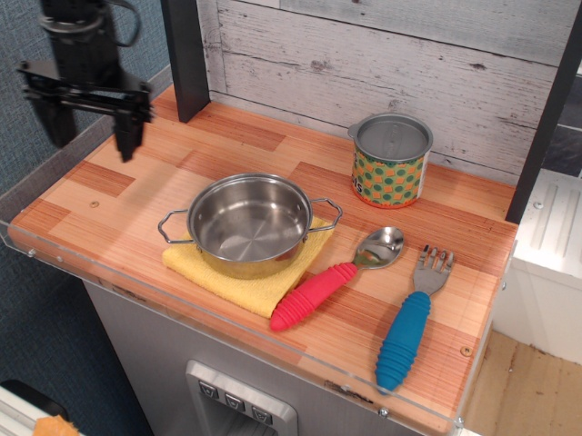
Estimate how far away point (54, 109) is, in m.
0.424
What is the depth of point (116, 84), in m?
0.404
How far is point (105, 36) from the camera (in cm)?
39.8
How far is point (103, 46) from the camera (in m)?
0.397
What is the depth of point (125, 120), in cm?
41.0
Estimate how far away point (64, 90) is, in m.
0.423
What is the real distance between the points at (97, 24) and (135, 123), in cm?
7.6
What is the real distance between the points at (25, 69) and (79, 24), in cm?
7.2
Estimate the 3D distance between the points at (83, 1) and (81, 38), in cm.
2.4
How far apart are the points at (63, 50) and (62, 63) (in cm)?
1.1
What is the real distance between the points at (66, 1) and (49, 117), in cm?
10.1
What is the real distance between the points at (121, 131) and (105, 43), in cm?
6.4
